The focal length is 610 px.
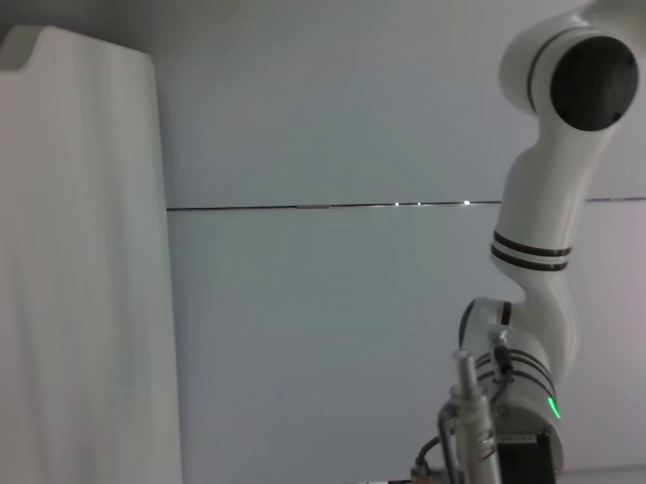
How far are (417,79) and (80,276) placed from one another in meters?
0.521

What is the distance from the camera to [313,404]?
863 mm

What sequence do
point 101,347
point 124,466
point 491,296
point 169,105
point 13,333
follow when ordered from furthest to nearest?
point 491,296 > point 169,105 > point 124,466 > point 101,347 > point 13,333

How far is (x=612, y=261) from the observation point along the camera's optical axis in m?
0.862

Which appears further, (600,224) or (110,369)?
(600,224)

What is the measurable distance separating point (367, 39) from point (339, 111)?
0.091m

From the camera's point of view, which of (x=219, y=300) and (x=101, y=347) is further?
(x=219, y=300)

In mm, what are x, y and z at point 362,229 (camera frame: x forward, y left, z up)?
(816, -45, 19)

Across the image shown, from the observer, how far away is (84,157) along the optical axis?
40.3 cm

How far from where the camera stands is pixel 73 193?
0.373m

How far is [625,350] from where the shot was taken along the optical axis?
0.893 m

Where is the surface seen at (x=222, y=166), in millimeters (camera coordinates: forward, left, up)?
(770, 135, 97)

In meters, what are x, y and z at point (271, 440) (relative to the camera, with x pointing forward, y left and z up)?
(0.868, 0.083, -0.278)

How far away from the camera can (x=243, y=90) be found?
74.9cm

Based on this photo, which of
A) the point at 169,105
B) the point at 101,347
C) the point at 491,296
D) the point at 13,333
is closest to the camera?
the point at 13,333

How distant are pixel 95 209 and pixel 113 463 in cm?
18.9

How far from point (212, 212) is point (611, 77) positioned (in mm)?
525

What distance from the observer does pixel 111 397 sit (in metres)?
0.454

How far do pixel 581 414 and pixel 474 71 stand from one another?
1.716 feet

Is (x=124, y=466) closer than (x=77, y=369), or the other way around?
(x=77, y=369)

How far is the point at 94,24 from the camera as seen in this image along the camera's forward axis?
2.336 ft

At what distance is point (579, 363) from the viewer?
0.891m

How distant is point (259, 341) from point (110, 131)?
425 mm
